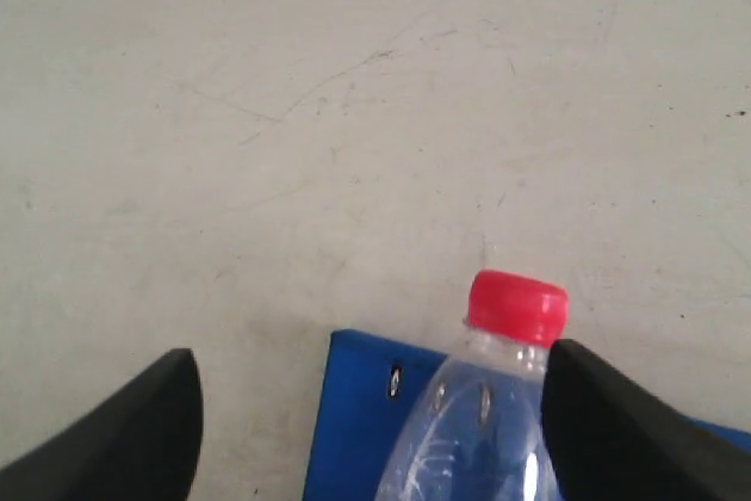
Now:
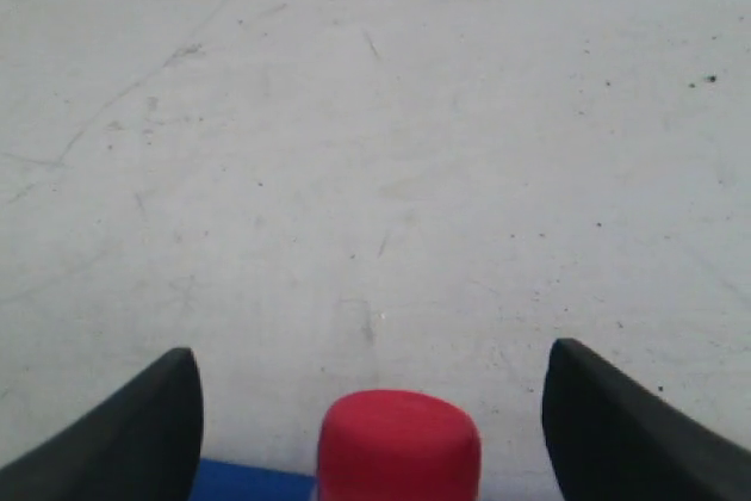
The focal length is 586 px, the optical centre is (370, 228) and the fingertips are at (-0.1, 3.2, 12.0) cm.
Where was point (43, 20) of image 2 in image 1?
[281, 22]
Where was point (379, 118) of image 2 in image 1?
[510, 114]
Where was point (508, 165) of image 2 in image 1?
[595, 155]
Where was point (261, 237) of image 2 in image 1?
[415, 186]
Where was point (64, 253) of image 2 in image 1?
[276, 182]
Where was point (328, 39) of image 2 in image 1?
[481, 57]
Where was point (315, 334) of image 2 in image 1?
[445, 255]
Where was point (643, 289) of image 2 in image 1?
[678, 249]
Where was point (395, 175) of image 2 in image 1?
[515, 154]
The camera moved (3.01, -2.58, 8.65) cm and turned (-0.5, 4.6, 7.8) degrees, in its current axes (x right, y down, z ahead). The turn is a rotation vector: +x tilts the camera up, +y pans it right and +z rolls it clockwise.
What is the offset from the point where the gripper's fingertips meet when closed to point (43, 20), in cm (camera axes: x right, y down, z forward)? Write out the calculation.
Same point in image 1: (281, 22)
Lens distortion: small
Without the rotation = (281, 22) rotated by (0.5, -4.6, -7.8) degrees = (204, 30)
Shift in x = 204 - 43 = 161 px
Pixels from centre = 204 - 370 = -166 px
Depth = (focal length * move right - pixels from centre * move ahead) / shift = (586 * 3.01 - (-166) * 8.65) / 161 = (1763.86 - (-1435.9)) / 161 = 3199.76 / 161 = 19.9 cm
Right of the camera = (x - centre x) * depth / focal length = (43 - 370) * 19.9 / 586 = -11.1 cm
Down from the camera = (y - centre y) * depth / focal length = (20 - 228) * 19.9 / 586 = -7.1 cm
Offset = (right, down, depth) - fingertips = (-11.1, -7.1, 19.9) - (-0.1, 3.2, 12.0) = (-11.0, -10.3, 7.9) cm
Between the fingers? no
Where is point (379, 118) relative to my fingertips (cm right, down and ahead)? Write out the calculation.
Same point in image 1: (510, 114)
Lens distortion: small
Without the rotation = (510, 114) rotated by (0.5, -4.6, -7.8) degrees = (445, 96)
Shift in x = 445 - 379 = 66 px
Pixels from centre = 445 - 370 = 75 px
Depth = (focal length * move right - pixels from centre * move ahead) / shift = (586 * 3.01 - 75 * 8.65) / 66 = (1763.86 - 648.75) / 66 = 1115.11 / 66 = 16.9 cm
Right of the camera = (x - centre x) * depth / focal length = (379 - 370) * 16.9 / 586 = 0.3 cm
Down from the camera = (y - centre y) * depth / focal length = (118 - 228) * 16.9 / 586 = -3.2 cm
Offset = (right, down, depth) - fingertips = (0.3, -3.2, 16.9) - (-0.1, 3.2, 12.0) = (0.4, -6.4, 4.9) cm
Between the fingers? no
